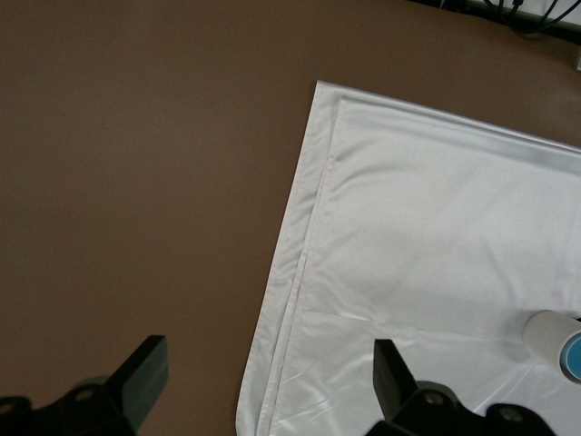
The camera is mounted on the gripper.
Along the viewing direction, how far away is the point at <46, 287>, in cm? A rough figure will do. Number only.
58
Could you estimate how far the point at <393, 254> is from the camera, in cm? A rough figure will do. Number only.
59
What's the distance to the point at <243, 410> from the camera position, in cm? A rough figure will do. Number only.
61
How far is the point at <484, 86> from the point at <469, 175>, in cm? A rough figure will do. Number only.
14
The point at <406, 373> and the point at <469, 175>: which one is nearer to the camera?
point at <406, 373>
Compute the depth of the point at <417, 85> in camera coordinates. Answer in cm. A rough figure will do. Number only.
56
